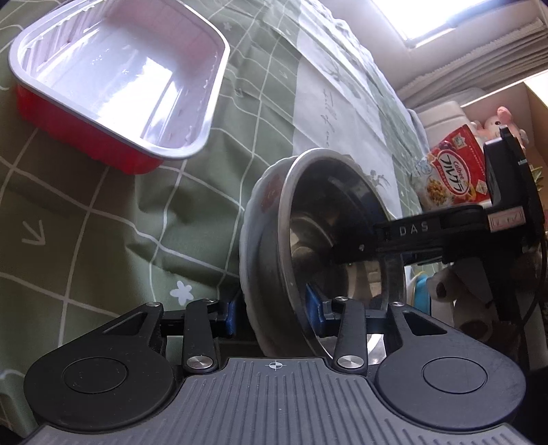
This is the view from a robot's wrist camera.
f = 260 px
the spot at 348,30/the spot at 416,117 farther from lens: The spot at 416,117.
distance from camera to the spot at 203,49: 18.2 cm.
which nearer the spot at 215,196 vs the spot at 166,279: The spot at 166,279.
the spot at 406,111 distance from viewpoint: 116.8 cm.
